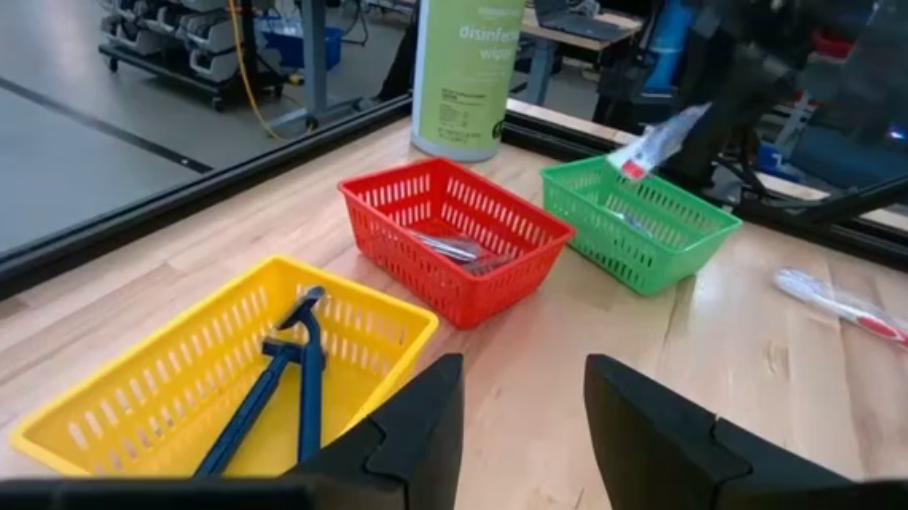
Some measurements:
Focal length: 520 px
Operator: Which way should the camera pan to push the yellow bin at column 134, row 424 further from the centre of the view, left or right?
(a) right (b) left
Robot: a
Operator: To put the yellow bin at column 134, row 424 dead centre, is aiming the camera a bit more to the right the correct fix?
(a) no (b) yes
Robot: a
